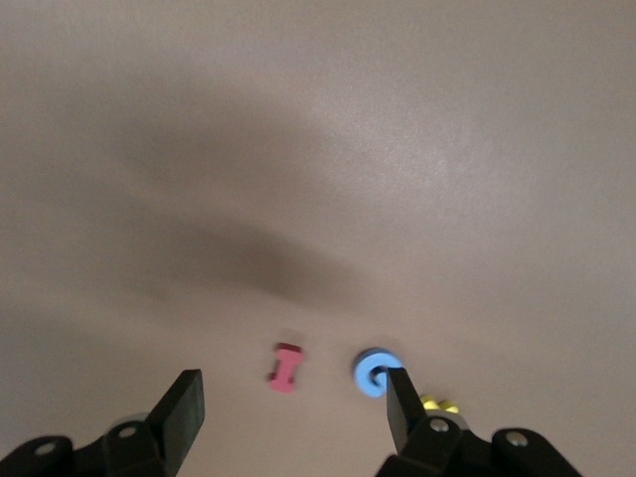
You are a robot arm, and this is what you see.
> Report the point-to-point distance between point 374,232 and the blue letter @ 375,372. In centimetres, please. Answer in a sentence.
I'd say 9.4 centimetres.
> distance from camera to the blue letter @ 375,372 in centimetres? Answer in a sentence.
The camera is 25.4 centimetres from the blue letter @ 375,372.
> How long would a straight line from point 428,327 to point 35,332 be in centimetres? Tell me briefly.
About 25.3 centimetres.
> From this vantage point, how far off is point 590,135 in centimetres? Tell me briefly.
Somewhere near 22.2 centimetres.
> Along the viewing direction, how far away is point 321,133 in centimetres? Tell me briefly.
Maybe 21.8 centimetres.
